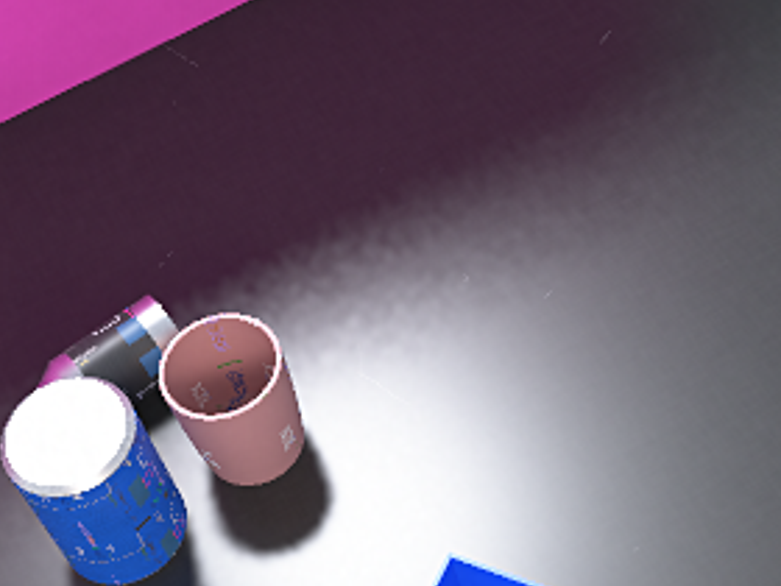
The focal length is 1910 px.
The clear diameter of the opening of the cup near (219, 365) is 64 mm.
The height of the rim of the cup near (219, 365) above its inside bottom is 72 mm.
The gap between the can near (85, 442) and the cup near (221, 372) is 18 mm.
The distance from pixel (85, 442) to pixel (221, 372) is 127 mm.
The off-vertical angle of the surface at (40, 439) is 90 deg.
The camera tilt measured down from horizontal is 53 deg.
